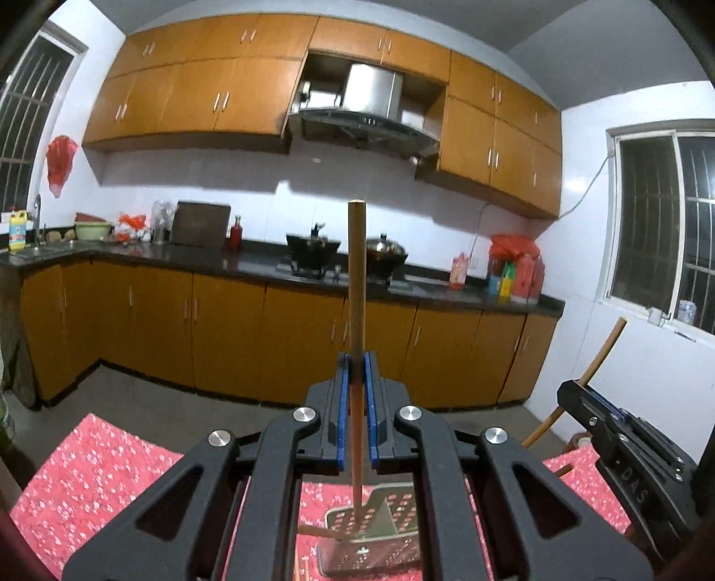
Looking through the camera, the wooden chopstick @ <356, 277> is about 4 inches away.
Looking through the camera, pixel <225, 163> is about 62 inches away.
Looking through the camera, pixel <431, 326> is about 56 inches away.
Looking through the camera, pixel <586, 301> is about 54 inches away.
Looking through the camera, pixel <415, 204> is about 72 inches away.
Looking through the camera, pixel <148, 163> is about 57 inches away.
